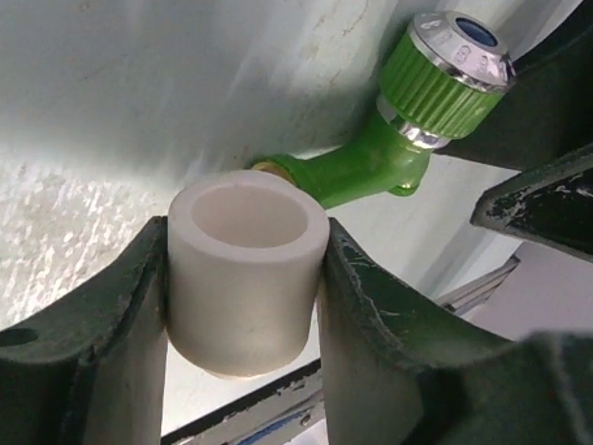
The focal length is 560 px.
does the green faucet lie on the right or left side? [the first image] right
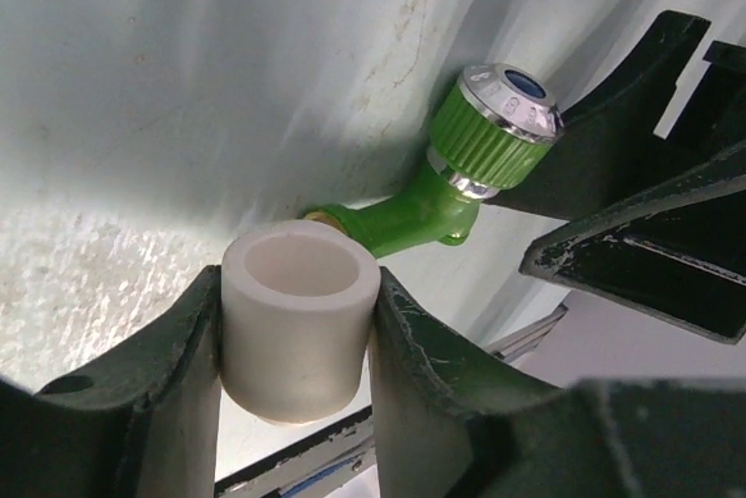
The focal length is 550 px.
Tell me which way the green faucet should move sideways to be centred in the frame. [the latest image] left
